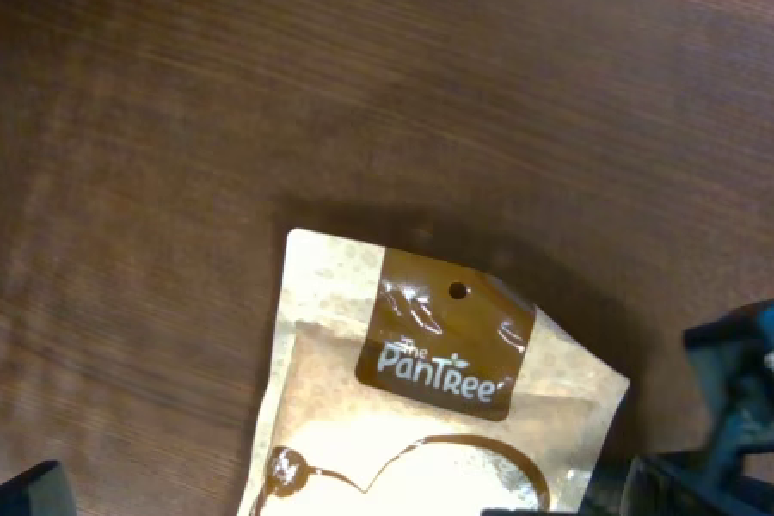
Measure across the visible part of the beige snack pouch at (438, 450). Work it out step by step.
Physical size ~ 15.0 cm
Edge pixels: (261, 414), (587, 481)
Size in the image = sqrt((587 - 261)**2 + (481 - 414)**2) = 333 px
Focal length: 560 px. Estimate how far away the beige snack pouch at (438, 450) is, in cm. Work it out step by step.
Depth = focal length * physical size / size in the image = 560 * 15.0 / 333 = 25.2 cm
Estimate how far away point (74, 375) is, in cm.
27.6
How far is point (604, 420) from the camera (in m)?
0.242
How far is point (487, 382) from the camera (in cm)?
24.9
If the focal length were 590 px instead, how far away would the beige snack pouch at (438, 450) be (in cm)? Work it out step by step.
Depth = focal length * physical size / size in the image = 590 * 15.0 / 333 = 26.6 cm
